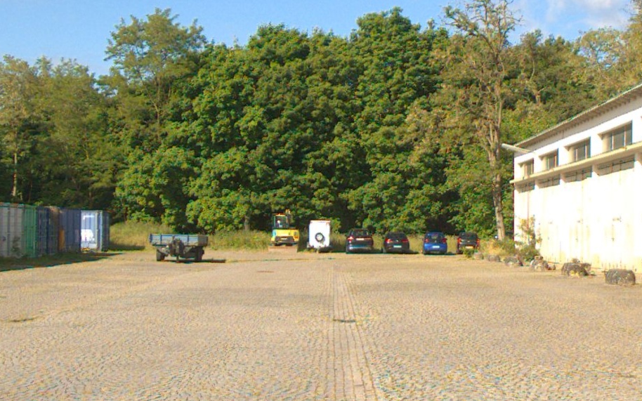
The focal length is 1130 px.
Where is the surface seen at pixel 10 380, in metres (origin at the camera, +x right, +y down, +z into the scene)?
(-3.30, 1.82, 12.16)

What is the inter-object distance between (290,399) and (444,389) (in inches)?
62.0

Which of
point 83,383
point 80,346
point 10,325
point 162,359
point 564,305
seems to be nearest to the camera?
point 83,383

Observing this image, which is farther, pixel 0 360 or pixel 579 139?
pixel 579 139

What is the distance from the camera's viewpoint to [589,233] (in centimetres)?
4313

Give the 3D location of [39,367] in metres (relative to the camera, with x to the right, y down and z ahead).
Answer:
(-3.27, 1.86, 13.28)

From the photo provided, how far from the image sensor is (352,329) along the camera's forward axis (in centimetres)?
1942

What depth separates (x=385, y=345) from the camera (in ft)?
52.7

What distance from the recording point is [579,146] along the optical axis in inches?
1800

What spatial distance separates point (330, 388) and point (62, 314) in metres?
12.4

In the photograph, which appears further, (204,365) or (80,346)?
(80,346)

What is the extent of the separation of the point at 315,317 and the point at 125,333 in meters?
5.10

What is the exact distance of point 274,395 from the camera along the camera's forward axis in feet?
35.6

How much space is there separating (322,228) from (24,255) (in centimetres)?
2779

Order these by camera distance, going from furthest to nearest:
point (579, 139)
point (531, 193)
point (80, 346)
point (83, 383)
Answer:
point (531, 193) → point (579, 139) → point (80, 346) → point (83, 383)

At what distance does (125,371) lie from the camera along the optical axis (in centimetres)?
1277

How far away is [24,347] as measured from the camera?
1573cm

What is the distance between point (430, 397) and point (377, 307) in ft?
42.6

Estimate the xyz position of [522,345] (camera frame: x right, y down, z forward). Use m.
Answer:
(2.71, 1.86, 15.12)

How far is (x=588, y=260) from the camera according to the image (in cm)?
4364

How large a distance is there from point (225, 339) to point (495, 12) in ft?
161

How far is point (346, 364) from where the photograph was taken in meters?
13.9

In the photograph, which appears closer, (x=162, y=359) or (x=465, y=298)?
(x=162, y=359)
